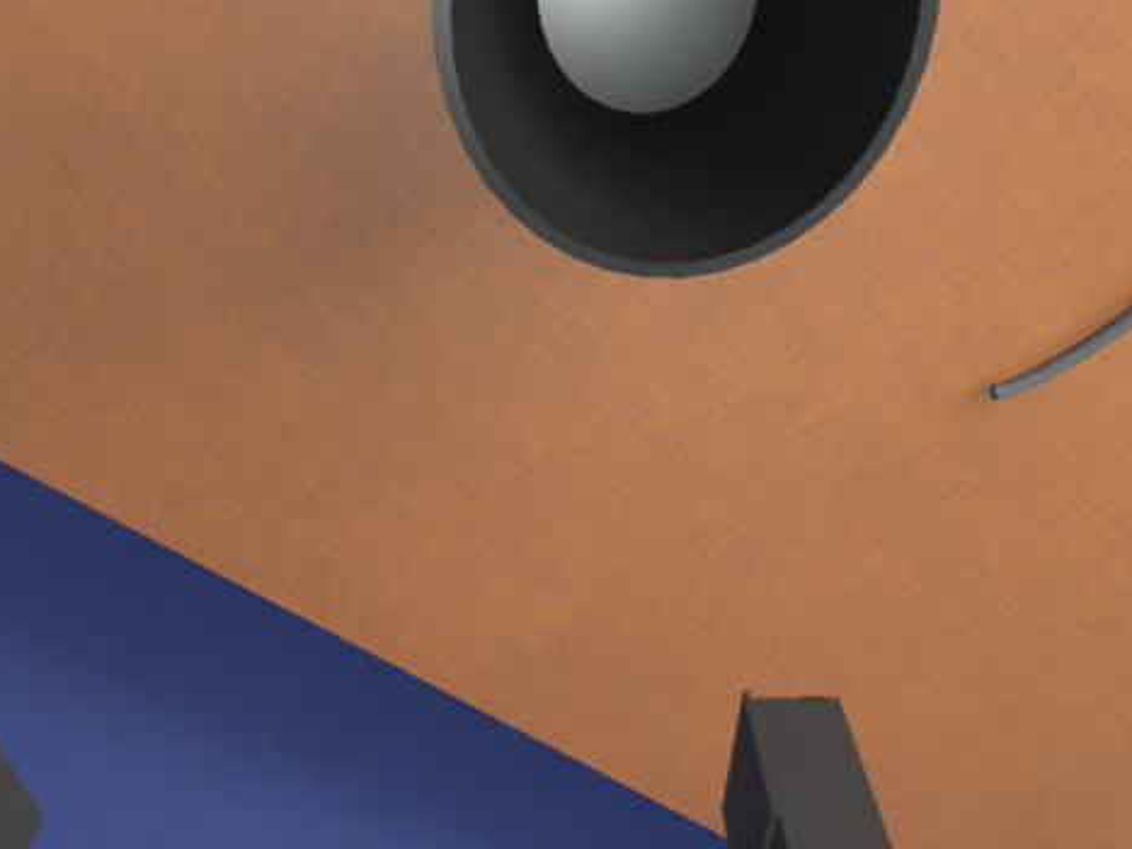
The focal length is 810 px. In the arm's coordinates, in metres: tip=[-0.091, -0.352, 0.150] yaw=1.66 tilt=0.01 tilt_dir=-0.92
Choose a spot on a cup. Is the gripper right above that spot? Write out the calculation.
Cup: pixel (682, 64)
Going straight down, the gripper lands at: (481, 269)
Error right in the picture ≈ 0.053 m
Error up in the picture ≈ 0.053 m
Picture right, in the arm's axes = (cos(yaw), sin(yaw)) = (cos(1.66), sin(1.66)) = (-0.089, 0.996)
Picture up, in the arm's axes = (-sin(yaw), cos(yaw)) = (-0.996, -0.089)
Move = error right · picture right + error up · picture up = 0.053 · (-0.089, 0.996) + 0.053 · (-0.996, -0.089) = (-0.058, 0.048) m
New position = tip + move = (-0.091, -0.352) + (-0.058, 0.048) = (-0.149, -0.304) m
Length of the move = √((-0.058)² + 0.048²) = 0.075 m
Lined up (within 0.02 m)? 0.075 ≥ 0.02, so no
